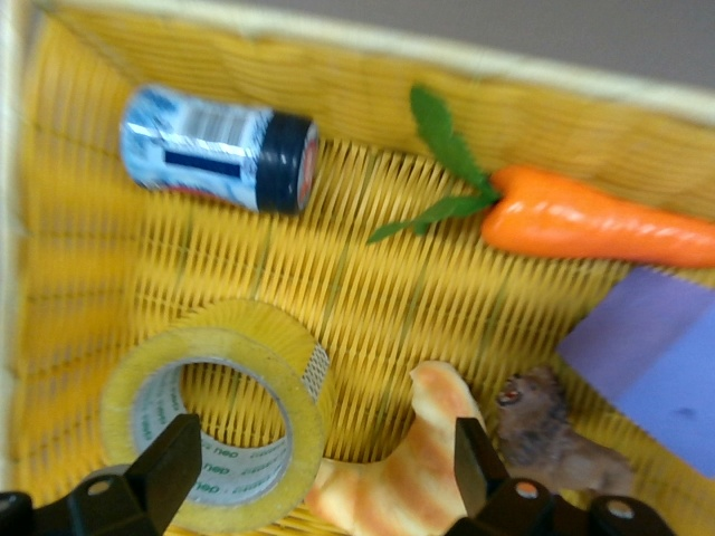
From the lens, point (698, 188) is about 194 millimeters away.
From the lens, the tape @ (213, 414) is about 261 millimeters away.
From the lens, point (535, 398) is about 214 millimeters away.
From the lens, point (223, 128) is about 183 millimeters away.
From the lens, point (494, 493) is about 108 millimeters away.
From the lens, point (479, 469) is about 116 millimeters away.
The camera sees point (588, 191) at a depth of 197 millimeters.
